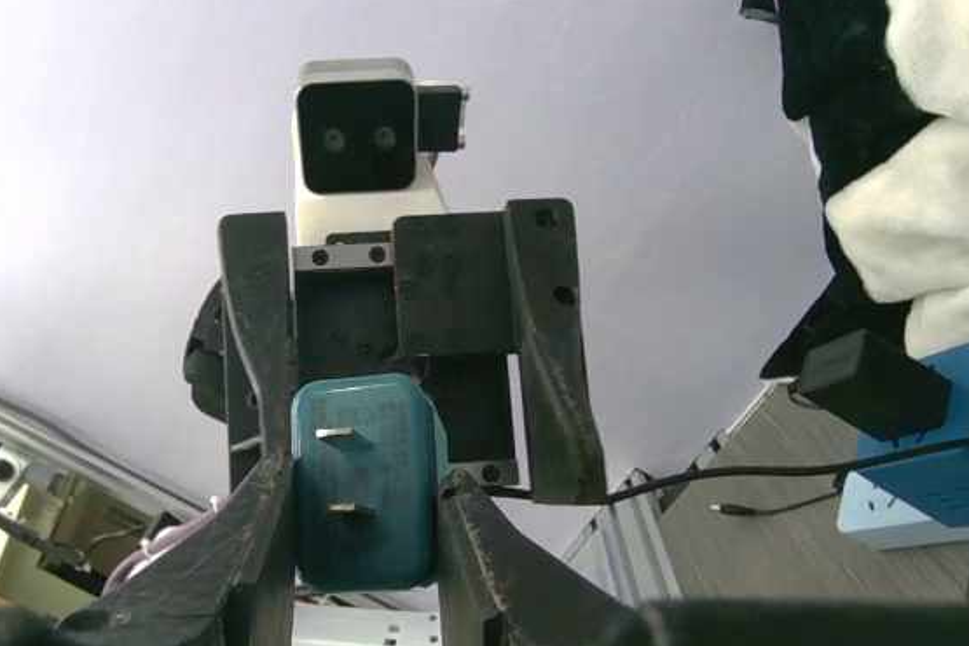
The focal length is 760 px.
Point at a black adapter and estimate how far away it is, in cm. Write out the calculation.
Pixel: (866, 383)
Endpoints: (854, 425), (897, 349)
Apparent span = sqrt((897 - 854)^2 + (425 - 349)^2) = 87 px
Physical span ≈ 3.9 cm
Distance from the camera = focal length * physical span / apparent span = 760 * 3.9 / 87 = 34.1 cm
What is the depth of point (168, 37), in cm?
63.1
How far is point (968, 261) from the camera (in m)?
0.429
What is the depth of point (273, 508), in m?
0.116
